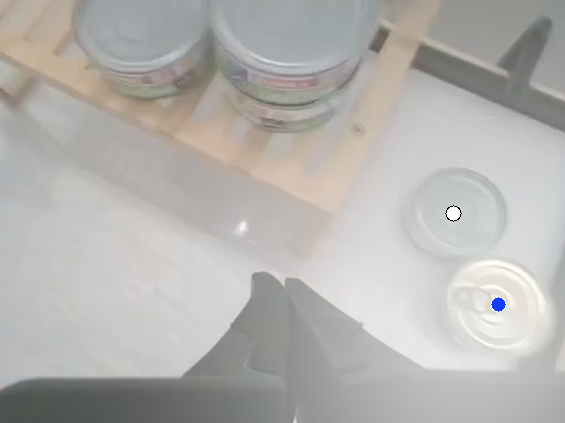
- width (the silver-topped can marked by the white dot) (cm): 9.7
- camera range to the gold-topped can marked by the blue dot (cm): 33.5
